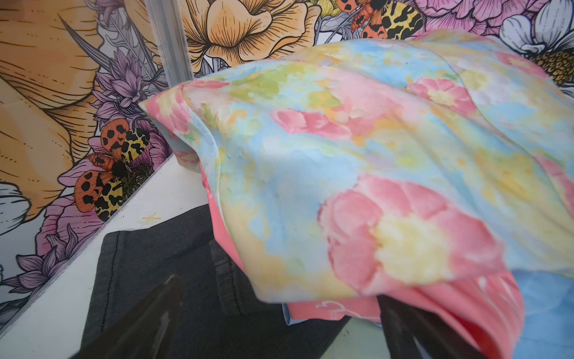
Measured from the camera, point (x=347, y=342) is 17 cm away.
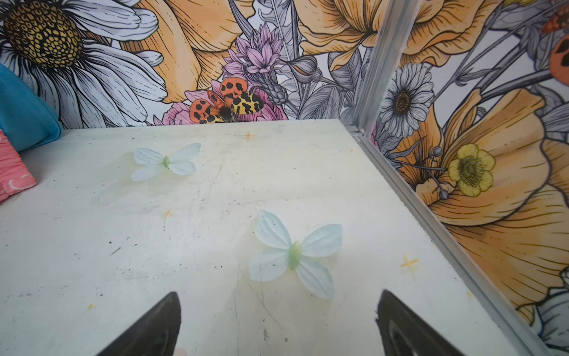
Measured from the camera, point (x=358, y=246) is 23 cm away.
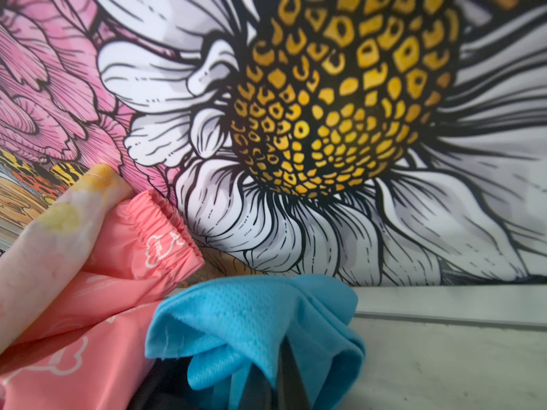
Measured from the camera, point (x=380, y=309) is 17 cm away.
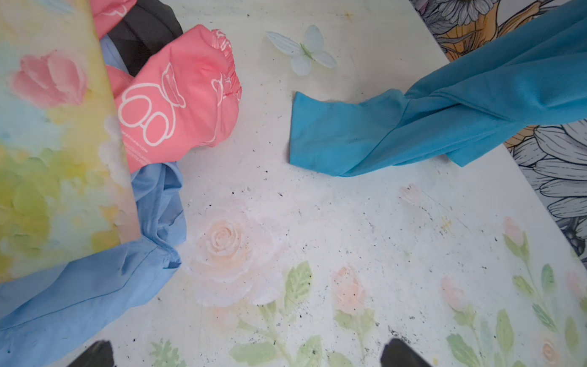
Measured from the camera, point (x=183, y=131) is 21 cm away.
